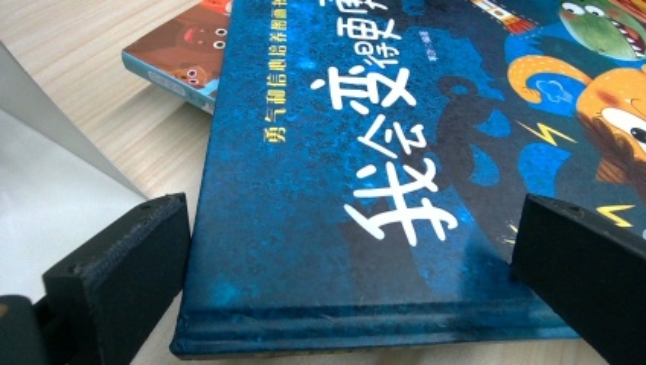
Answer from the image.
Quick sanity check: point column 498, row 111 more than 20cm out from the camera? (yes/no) No
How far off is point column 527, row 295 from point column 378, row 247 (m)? That's roughly 0.040m.
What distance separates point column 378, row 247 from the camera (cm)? I'd estimate 8.6cm.
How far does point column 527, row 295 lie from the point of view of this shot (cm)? The depth is 8.4cm.
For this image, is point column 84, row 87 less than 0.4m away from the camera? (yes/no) Yes
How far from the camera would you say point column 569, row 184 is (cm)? Close to 10.4cm.
